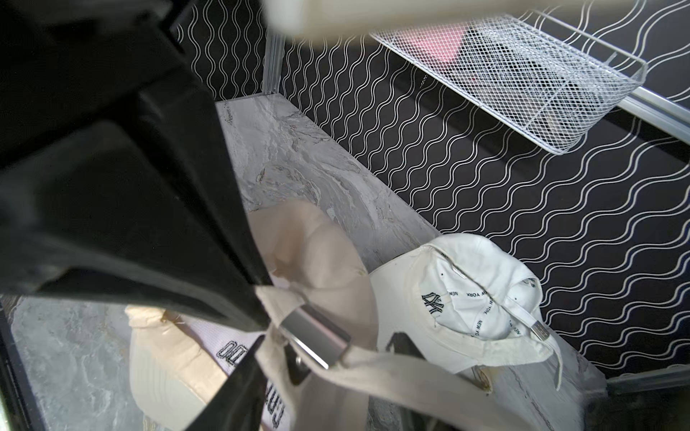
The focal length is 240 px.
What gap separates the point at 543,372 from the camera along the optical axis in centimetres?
48.7

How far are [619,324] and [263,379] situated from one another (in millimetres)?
761

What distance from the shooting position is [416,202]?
68.7 centimetres

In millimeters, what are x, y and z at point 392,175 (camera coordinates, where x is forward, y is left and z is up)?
(706, -171, 98)

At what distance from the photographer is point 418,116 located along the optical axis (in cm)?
60.4

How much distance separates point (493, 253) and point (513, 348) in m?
0.13

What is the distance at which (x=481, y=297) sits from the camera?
37.5cm

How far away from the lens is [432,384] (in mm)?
68

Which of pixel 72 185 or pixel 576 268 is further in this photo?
pixel 576 268

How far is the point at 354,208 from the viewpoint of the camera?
0.61 m

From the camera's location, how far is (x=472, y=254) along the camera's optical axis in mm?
368

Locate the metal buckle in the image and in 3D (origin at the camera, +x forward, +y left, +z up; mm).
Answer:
(313, 336), at (77, 7, -37)

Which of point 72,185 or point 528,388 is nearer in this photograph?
point 72,185

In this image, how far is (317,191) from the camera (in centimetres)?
59.9

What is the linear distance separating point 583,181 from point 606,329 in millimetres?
312

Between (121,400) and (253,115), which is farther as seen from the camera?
(253,115)

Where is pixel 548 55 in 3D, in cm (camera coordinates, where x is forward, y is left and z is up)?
(35.0, -31.1, 21.0)

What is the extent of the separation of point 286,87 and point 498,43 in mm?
651
